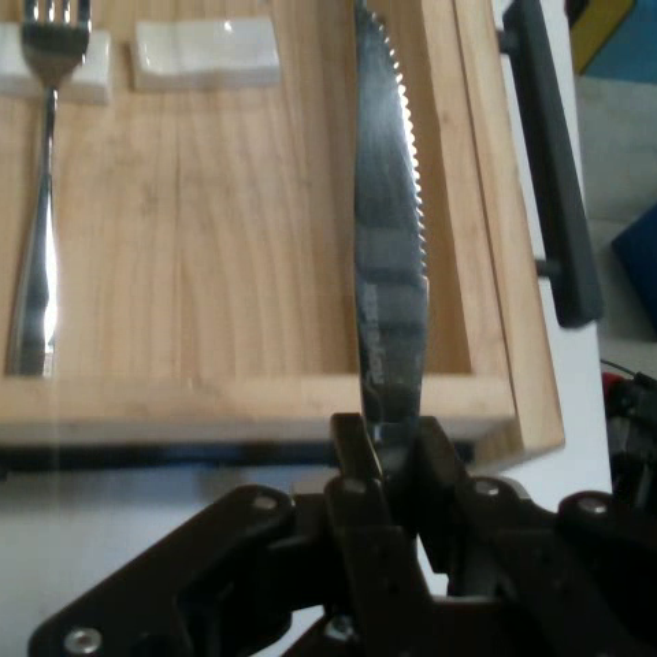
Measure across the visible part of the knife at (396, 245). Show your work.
Real size ≈ 1.4 cm
Opposite edges: (355, 245), (423, 245)
Size in pixels = 423 − 355 = 68 px
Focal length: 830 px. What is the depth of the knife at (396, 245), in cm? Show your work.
Distance from the camera = focal length × real size / size in pixels = 830 × 1.4 / 68 = 17.1 cm
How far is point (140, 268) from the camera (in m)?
0.398
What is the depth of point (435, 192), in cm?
34.2
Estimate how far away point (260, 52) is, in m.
0.430
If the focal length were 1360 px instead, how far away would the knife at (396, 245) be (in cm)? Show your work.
Distance from the camera = focal length × real size / size in pixels = 1360 × 1.4 / 68 = 28.0 cm
